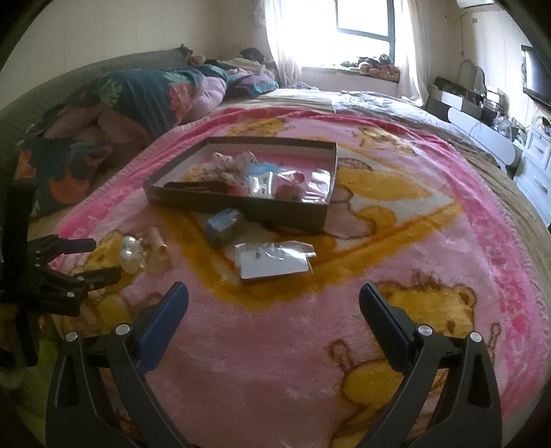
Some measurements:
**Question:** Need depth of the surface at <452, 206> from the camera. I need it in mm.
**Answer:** 284 millimeters

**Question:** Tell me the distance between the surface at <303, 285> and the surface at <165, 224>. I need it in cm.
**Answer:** 21.3 centimeters

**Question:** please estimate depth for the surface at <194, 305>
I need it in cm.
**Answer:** 17.9 centimeters

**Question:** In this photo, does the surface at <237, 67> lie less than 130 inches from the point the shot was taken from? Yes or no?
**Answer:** yes

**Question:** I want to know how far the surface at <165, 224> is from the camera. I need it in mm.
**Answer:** 280 millimeters

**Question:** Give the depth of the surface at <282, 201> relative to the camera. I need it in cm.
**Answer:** 24.2 centimeters

